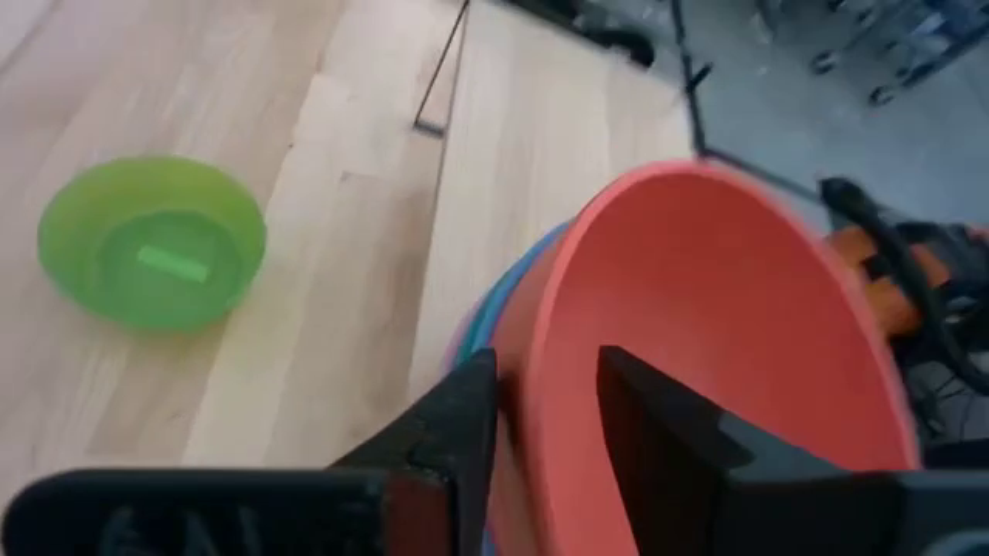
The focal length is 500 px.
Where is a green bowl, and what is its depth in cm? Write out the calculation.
Location: (152, 224)
Edge pixels: (148, 328), (155, 158)
Span in the image = sqrt((155 - 148)^2 + (328 - 158)^2) = 170 px
Physical span: about 11.1 cm
Depth = focal length * physical span / span in the image = 500 * 11.1 / 170 = 32.6 cm
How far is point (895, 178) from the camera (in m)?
2.878
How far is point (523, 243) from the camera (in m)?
0.285
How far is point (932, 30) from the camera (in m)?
3.111
